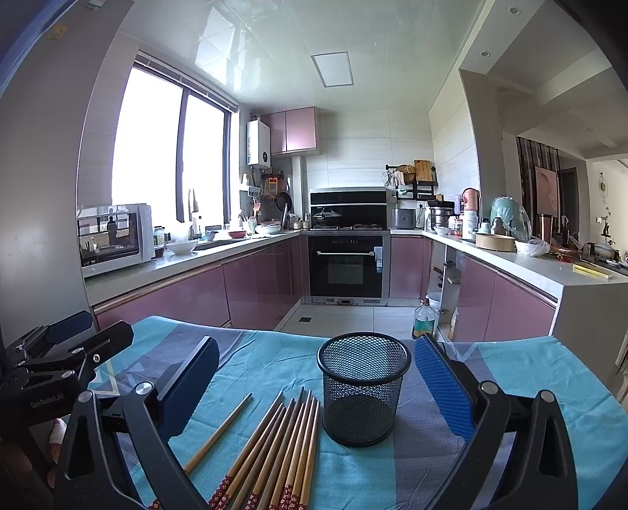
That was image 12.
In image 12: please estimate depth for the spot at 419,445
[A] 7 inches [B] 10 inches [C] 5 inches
A
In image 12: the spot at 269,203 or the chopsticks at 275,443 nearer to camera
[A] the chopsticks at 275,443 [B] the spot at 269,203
A
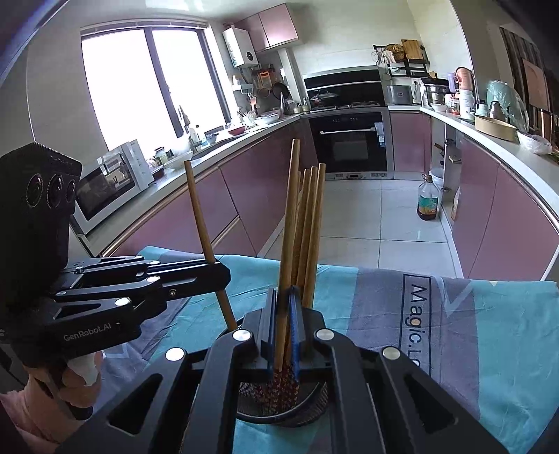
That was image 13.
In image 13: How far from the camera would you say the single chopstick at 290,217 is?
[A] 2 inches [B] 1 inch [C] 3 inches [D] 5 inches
D
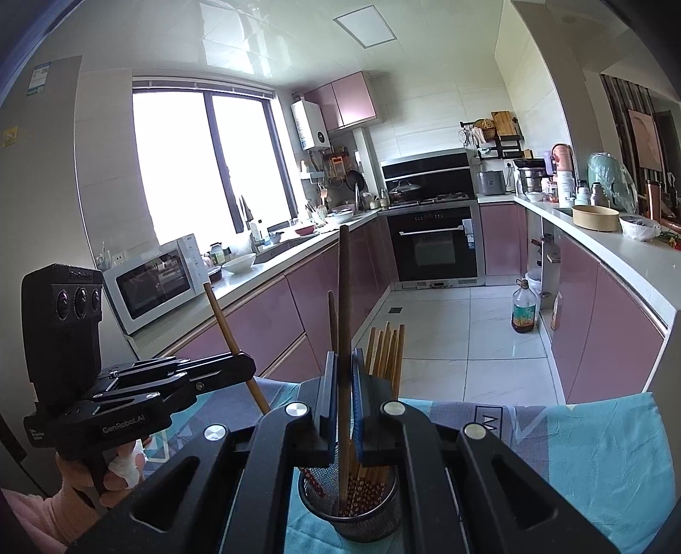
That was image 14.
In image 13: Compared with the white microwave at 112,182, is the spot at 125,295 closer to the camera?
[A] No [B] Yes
B
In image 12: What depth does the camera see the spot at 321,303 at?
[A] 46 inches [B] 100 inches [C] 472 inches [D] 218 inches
B
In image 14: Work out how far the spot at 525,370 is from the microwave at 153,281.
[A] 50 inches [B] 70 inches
B
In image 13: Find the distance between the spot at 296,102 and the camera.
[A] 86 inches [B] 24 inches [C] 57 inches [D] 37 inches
A
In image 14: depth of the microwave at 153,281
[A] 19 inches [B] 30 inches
B
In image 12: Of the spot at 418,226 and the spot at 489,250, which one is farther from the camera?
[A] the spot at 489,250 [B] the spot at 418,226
B
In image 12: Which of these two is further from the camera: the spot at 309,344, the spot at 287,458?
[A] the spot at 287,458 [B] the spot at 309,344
B
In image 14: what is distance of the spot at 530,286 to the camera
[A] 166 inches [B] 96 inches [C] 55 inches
C
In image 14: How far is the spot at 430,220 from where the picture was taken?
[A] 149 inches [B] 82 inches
B
